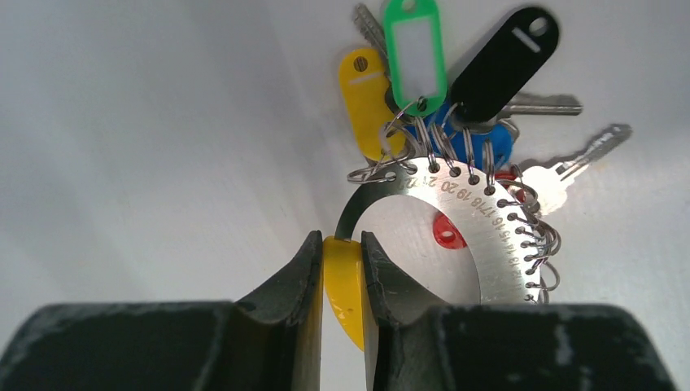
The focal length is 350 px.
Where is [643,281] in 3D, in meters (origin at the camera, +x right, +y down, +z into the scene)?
(0.140, 0.039, 0.164)

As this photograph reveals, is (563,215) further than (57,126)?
No

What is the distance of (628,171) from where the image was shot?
0.477 feet

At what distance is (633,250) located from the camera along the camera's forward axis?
15.9 centimetres

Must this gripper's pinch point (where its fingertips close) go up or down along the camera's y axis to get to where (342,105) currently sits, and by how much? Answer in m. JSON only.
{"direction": "up", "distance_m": 0.059}

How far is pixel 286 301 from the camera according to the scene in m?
0.076

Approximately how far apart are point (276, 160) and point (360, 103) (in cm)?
5.3

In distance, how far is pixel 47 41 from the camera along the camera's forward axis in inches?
6.73

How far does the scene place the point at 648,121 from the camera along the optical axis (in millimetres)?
136

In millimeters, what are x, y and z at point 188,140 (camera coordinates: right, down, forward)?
(-82, -30, 179)

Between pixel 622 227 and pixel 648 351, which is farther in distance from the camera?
pixel 622 227

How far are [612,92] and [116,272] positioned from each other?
0.289 meters

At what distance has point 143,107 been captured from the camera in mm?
176

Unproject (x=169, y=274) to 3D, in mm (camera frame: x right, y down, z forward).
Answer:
(-114, 48, 222)

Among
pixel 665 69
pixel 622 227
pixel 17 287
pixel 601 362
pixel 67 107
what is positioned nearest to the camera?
pixel 601 362

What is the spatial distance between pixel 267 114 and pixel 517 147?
113mm

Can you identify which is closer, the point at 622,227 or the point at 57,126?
the point at 622,227

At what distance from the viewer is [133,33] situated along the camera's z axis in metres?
0.161

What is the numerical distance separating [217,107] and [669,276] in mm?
226

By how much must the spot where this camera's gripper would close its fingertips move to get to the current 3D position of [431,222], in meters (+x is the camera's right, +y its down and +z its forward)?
(0.043, -0.005, 0.022)

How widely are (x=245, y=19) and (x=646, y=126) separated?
0.556 ft

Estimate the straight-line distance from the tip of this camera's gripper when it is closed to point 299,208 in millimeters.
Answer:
43

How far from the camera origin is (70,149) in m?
0.196

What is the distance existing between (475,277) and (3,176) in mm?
282

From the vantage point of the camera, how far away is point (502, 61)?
133 millimetres

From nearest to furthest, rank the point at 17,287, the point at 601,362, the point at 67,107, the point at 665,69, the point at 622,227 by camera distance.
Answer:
the point at 601,362, the point at 665,69, the point at 622,227, the point at 67,107, the point at 17,287

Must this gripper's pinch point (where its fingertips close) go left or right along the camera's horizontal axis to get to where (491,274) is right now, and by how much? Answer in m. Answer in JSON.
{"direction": "right", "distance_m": 0.063}
